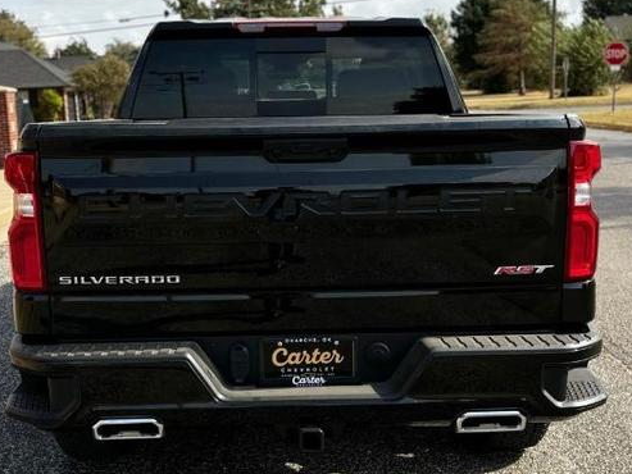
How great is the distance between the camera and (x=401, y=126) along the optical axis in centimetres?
308

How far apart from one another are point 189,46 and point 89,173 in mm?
1788

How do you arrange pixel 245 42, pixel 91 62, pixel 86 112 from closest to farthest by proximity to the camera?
pixel 245 42 < pixel 86 112 < pixel 91 62

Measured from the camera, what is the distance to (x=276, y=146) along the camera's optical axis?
3.06 meters

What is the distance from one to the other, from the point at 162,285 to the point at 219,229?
29 cm

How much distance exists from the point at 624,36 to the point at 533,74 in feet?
32.5

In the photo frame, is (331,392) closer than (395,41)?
Yes

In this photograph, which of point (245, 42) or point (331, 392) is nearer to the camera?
point (331, 392)

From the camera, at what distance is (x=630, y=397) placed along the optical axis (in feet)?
16.1

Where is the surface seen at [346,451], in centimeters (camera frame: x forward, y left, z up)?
(423, -14, -102)

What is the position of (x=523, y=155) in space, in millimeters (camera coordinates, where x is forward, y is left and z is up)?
(3124, -720, 283)

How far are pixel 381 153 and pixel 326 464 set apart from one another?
5.51ft

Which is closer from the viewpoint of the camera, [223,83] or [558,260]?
[558,260]

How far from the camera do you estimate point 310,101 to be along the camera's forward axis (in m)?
4.86

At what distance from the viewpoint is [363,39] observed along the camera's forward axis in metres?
4.68

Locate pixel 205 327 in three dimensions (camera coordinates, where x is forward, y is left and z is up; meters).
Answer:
(3.15, 0.39, -0.32)

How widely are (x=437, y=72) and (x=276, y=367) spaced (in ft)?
7.35

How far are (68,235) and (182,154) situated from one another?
1.59 ft

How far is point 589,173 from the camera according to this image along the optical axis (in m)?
3.21

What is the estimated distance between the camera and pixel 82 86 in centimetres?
6604

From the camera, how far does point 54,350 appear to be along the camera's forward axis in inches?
122

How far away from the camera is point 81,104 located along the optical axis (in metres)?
69.9

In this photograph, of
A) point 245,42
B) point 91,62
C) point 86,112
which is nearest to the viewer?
point 245,42
